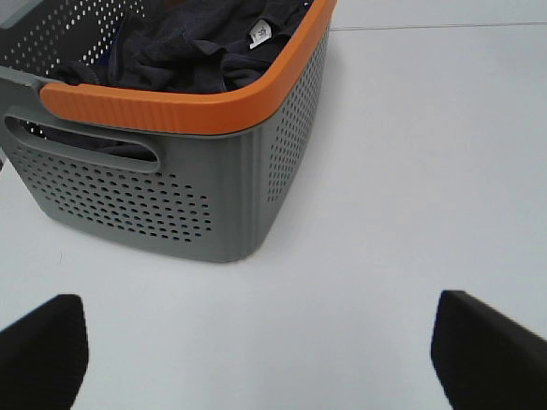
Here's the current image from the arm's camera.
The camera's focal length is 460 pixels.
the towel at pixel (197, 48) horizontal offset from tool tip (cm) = left: 6
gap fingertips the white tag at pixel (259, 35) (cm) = 43
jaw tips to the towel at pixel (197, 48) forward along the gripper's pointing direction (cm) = 41
